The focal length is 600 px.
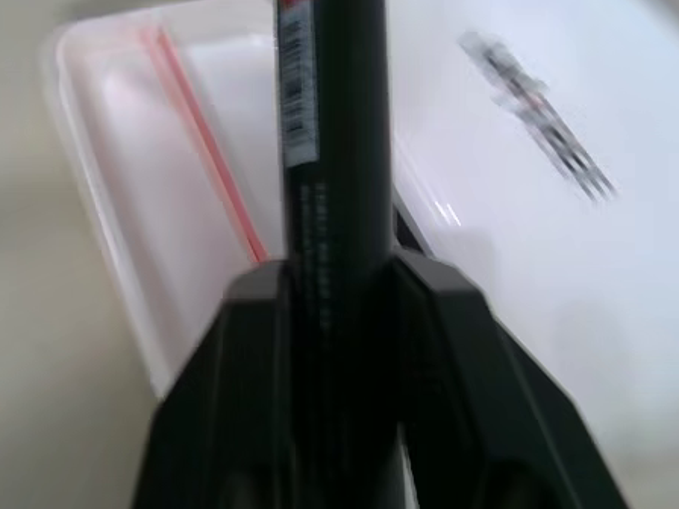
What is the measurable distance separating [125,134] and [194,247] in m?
0.049

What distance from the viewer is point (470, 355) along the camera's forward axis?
0.222 feet

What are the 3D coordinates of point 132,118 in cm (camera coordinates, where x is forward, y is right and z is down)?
(19.6, -7.0, -4.6)

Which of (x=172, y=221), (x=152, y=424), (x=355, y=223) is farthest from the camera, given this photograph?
(x=172, y=221)

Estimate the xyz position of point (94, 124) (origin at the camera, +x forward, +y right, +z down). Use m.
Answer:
(0.193, -0.082, -0.044)

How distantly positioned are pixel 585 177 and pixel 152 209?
13.0 centimetres

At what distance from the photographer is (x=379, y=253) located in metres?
0.091

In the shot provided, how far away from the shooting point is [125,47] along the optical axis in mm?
198

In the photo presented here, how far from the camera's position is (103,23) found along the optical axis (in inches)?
7.45

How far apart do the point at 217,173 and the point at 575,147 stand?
109 mm

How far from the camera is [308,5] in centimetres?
9.2

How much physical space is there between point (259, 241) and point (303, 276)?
98 millimetres

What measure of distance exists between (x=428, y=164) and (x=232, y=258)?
72 millimetres

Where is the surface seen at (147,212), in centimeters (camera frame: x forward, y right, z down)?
(18.4, -6.0, -1.3)

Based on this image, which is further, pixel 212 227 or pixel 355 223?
pixel 212 227

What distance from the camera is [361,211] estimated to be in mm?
90

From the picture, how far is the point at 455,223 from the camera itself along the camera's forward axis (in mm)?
197

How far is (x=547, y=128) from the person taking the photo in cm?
18.2

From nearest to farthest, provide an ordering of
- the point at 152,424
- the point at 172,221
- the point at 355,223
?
the point at 152,424 < the point at 355,223 < the point at 172,221

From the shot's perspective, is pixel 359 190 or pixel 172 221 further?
pixel 172 221

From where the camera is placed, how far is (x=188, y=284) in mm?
176

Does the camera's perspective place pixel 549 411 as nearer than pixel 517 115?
Yes
